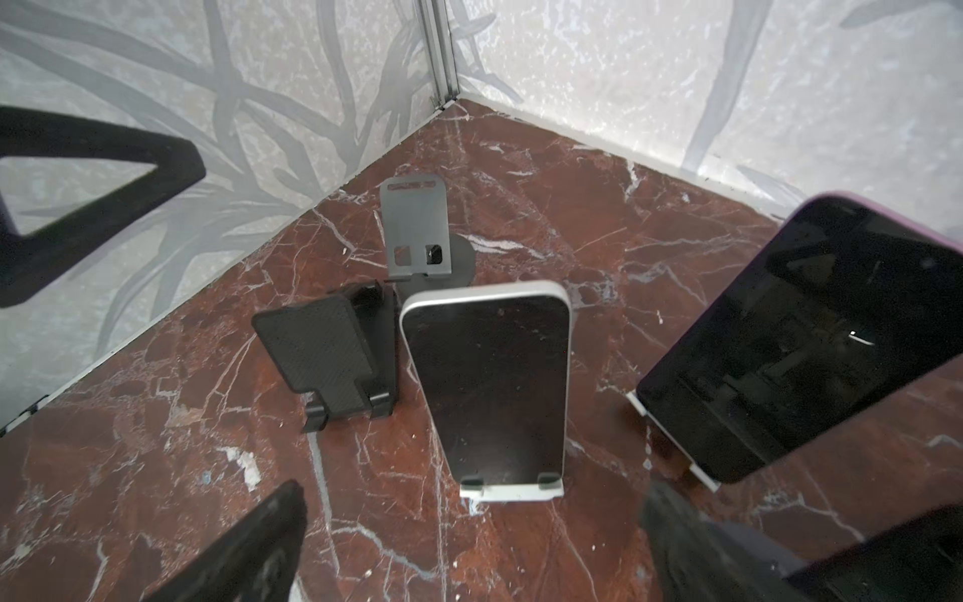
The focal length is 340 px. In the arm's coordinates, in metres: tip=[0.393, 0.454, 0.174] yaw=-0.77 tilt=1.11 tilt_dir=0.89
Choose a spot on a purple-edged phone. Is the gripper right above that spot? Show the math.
Purple-edged phone: at (837, 318)
Going straight down, the gripper lands at: (507, 538)
Gap right in the image ≈ 0.156 m
Gap up in the image ≈ 0.065 m
Image right, in the arm's axes = (cos(yaw), sin(yaw)) = (cos(-0.77), sin(-0.77)) = (0.718, -0.696)
Image up, in the arm's axes = (-sin(yaw), cos(yaw)) = (0.696, 0.718)
Move = gap right × image right + gap up × image up = 0.156 × (0.718, -0.696) + 0.065 × (0.696, 0.718) = (0.157, -0.062) m
New position = tip + move = (0.393, 0.454) + (0.157, -0.062) = (0.550, 0.392) m
Length of the move = √(0.157² + (-0.062)²) = 0.169 m
Lined up (within 0.02 m)? 0.169 ≥ 0.02, so no
